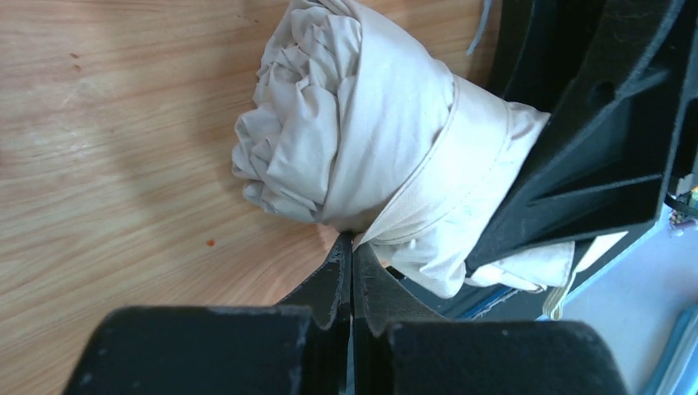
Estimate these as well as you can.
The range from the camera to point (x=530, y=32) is 15.0cm.
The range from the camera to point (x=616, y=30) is 11.2cm.
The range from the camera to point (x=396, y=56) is 10.6cm.
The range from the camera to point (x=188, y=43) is 12.0cm.
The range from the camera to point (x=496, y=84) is 16.9cm.
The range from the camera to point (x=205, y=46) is 12.3cm.
